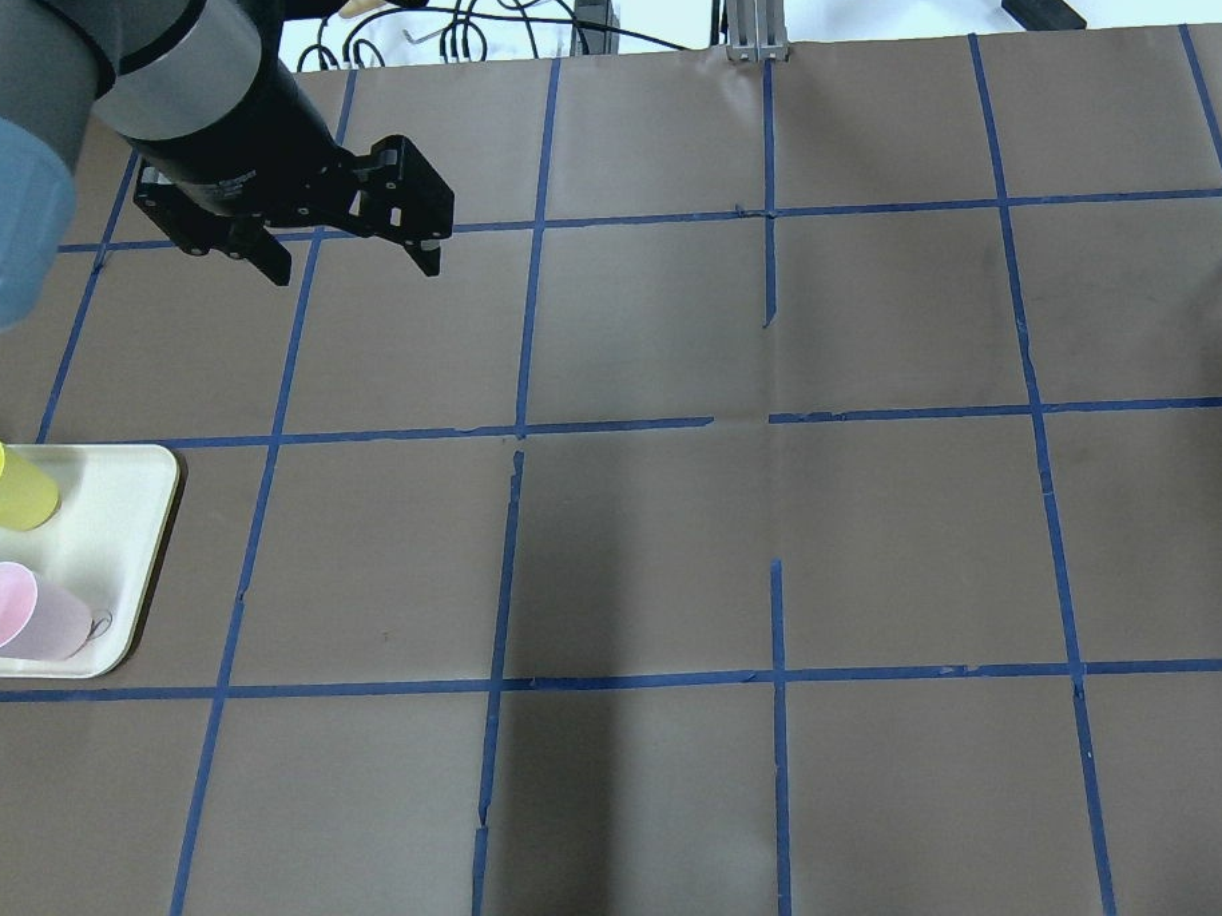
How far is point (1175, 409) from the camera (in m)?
0.862
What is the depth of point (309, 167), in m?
0.444
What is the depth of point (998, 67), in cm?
104.5
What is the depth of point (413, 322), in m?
0.950
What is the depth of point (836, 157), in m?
1.007
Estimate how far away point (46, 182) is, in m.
0.281
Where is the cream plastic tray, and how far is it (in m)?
(104, 532), 0.869 m
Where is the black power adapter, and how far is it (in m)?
(1028, 0), 1.164 m
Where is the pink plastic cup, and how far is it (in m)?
(4, 609), 0.799 m
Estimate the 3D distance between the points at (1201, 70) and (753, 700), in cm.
83.6
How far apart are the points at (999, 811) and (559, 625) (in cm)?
39.3
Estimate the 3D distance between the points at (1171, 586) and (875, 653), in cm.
26.1
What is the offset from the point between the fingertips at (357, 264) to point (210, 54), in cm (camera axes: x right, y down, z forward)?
2.3, -4.8, -19.3
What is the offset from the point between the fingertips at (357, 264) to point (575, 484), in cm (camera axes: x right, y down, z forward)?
7.4, 15.0, 30.4
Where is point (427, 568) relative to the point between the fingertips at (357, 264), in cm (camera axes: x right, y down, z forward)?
-5.4, 22.4, 27.5
